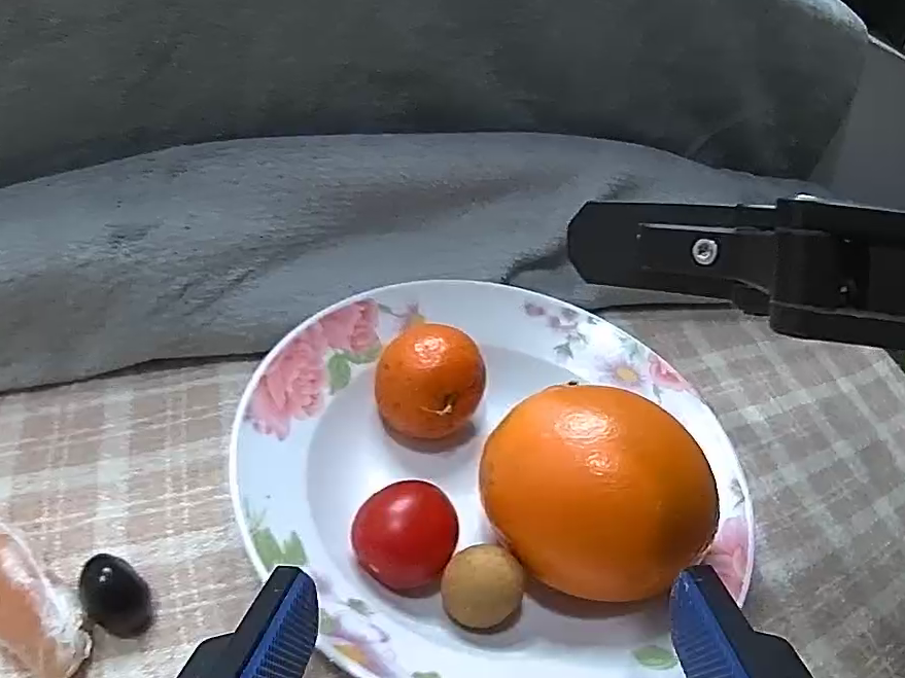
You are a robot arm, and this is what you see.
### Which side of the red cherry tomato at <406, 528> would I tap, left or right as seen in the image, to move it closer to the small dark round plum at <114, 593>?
Right.

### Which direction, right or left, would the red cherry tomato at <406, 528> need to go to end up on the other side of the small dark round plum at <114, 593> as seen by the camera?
Left.

